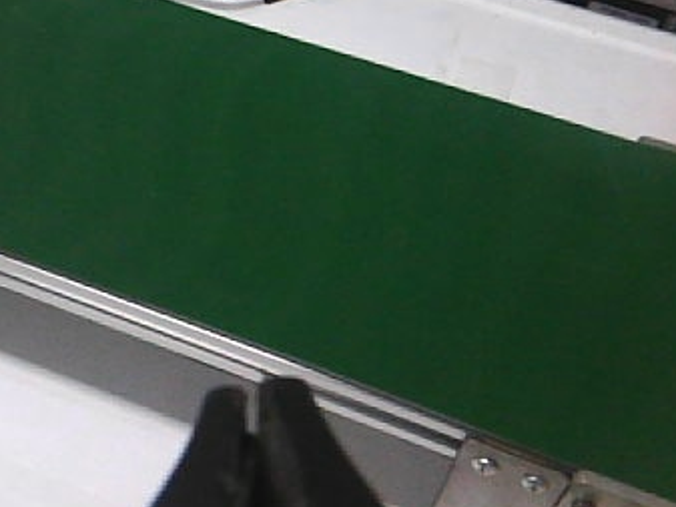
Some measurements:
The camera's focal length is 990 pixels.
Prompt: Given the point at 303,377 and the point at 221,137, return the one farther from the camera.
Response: the point at 221,137

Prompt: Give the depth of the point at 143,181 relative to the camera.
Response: 36.0 cm

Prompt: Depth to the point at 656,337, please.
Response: 35.0 cm

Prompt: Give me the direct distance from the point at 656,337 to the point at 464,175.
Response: 8.9 cm

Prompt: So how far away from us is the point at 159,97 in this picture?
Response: 38.7 cm

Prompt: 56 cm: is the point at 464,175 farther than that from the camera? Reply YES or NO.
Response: NO

